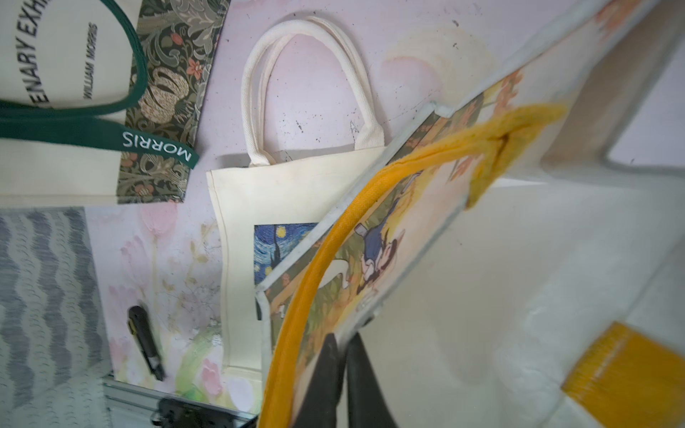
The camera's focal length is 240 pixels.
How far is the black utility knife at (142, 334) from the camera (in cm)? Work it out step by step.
True span ≈ 15.0 cm
Edge pixels: (133, 306), (156, 379)
Span in pixels = sqrt((156 - 133)^2 + (379 - 306)^2) = 77 px
Distance from the camera = focal length * true span / span in pixels = 240 * 15.0 / 77 = 46.8 cm
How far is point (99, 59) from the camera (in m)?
0.293
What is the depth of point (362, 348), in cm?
8.3
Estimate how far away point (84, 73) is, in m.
0.288
